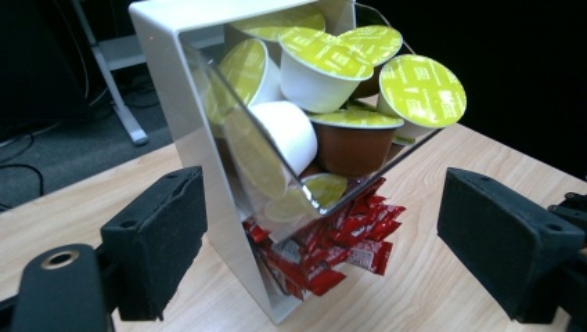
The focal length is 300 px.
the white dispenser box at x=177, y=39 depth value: 0.151 m
